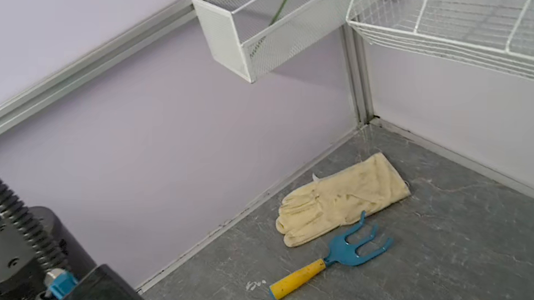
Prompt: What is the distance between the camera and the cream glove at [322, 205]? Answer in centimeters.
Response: 71.7 cm

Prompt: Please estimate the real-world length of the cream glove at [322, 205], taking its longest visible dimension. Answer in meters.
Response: 0.246 m

